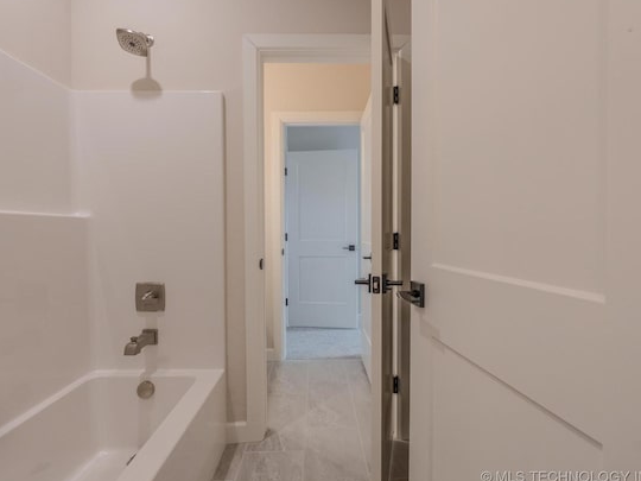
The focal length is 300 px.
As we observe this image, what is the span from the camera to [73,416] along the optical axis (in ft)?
4.48

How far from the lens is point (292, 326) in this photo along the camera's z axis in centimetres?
355

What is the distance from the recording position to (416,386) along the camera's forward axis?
0.95 meters

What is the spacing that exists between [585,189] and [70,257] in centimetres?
188

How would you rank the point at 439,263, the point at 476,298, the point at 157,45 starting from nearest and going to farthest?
1. the point at 476,298
2. the point at 439,263
3. the point at 157,45

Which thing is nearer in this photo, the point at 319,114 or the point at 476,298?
the point at 476,298

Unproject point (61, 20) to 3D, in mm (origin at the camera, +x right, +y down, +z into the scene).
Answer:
(-1286, -1089, 1472)

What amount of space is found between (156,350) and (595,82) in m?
1.87

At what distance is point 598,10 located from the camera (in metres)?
0.42

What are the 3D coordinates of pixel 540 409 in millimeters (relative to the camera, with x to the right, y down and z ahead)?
(380, 291, 526)

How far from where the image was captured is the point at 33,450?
116 centimetres

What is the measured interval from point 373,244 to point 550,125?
60 cm

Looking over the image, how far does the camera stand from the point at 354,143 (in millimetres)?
3679

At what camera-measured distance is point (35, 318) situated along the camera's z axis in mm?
1238

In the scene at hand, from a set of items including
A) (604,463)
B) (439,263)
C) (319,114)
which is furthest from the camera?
(319,114)

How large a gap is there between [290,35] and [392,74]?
25.7 inches

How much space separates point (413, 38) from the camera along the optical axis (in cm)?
94

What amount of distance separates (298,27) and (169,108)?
797 millimetres

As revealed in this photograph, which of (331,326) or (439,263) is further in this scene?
(331,326)

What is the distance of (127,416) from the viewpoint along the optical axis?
1.49m

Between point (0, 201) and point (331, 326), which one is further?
point (331, 326)

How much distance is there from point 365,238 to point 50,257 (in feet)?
6.12

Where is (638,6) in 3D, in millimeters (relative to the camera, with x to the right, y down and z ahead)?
(388, -286, 369)
